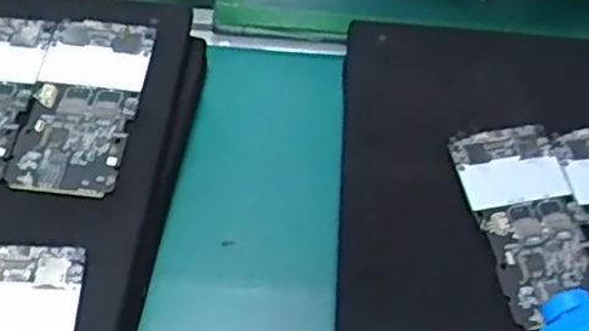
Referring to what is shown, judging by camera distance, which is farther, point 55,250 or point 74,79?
point 74,79

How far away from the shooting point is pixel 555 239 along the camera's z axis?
1.357 ft

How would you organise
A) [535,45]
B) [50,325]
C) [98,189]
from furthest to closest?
[535,45] > [98,189] > [50,325]

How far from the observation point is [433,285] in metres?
0.411

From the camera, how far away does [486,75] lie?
48.8 centimetres

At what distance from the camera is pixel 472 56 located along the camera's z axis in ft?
1.601

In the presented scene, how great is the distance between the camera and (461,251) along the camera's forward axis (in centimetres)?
41.8

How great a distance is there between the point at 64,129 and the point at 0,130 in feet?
0.124

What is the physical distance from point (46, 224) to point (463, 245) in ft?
0.805

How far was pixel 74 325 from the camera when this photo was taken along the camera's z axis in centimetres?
36.5

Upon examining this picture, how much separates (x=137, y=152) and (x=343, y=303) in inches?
6.16

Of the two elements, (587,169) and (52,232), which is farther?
(587,169)

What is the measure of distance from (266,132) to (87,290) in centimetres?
18.8

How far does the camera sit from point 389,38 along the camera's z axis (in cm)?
49.1

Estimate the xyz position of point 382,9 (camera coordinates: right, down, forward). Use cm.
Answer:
(7.0, -12.5, 55.2)

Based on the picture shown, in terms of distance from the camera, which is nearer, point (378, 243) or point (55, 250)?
point (55, 250)

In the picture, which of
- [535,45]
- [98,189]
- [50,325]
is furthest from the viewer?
[535,45]

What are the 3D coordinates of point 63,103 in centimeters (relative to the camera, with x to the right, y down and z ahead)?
(-14.6, -3.9, 43.7)

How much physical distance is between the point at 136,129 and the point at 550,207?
26.2cm

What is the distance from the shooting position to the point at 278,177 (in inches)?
19.76

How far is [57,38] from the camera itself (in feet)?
1.520

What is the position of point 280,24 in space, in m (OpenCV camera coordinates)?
(-0.011, -0.110, 0.540)

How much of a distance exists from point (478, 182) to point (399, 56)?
0.359 ft
